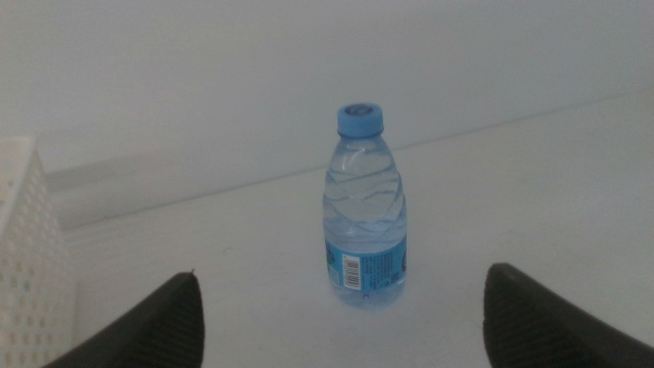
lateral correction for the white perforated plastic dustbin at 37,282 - Left.
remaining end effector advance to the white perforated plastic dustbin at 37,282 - 17.0 cm.
